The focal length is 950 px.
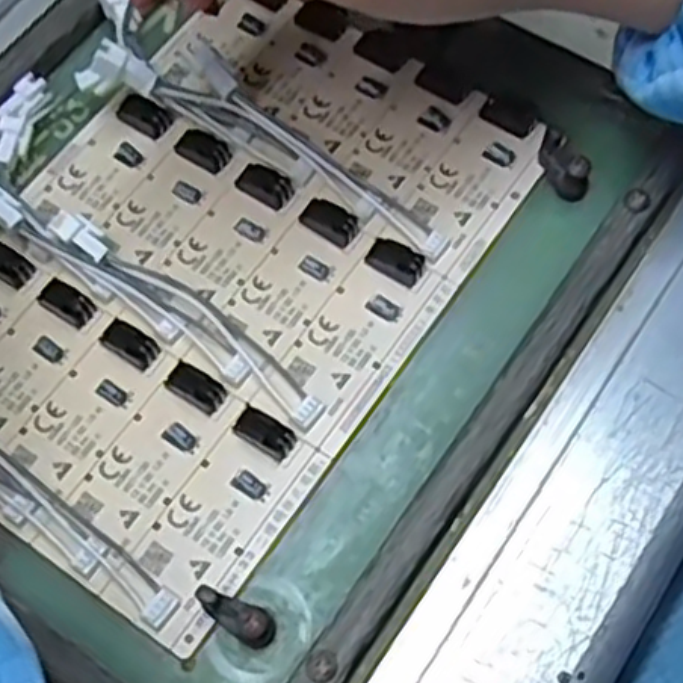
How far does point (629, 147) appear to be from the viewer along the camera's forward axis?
11.74 inches

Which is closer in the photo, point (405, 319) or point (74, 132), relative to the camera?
point (405, 319)

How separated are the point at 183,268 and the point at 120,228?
2.5cm

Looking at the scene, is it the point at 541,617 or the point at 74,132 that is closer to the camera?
the point at 541,617

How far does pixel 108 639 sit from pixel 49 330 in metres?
0.092

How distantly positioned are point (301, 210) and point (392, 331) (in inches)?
1.91

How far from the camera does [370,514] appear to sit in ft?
0.828

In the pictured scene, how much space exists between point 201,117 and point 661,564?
0.620 ft

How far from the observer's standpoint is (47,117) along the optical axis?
1.015 feet

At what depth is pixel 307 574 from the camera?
24.5 centimetres

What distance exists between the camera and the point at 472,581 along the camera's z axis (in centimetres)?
23.8

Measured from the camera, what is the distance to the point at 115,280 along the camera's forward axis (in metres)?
0.280

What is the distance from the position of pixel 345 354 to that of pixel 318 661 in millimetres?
88

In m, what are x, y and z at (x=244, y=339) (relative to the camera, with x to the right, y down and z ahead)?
(-0.028, -0.001, 0.273)

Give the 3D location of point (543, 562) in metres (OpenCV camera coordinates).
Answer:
(0.051, 0.056, 0.236)

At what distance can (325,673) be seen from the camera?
0.736 ft

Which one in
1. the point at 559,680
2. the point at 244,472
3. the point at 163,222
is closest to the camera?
the point at 559,680

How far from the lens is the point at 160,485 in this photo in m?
0.257

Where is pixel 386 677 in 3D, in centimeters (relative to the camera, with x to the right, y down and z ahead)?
(1.1, 8.3, 22.9)

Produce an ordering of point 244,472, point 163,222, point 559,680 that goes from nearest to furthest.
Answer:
point 559,680 < point 244,472 < point 163,222

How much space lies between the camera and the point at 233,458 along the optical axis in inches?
10.20

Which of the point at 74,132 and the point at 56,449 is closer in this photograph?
the point at 56,449

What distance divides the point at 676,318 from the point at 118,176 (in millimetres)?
173
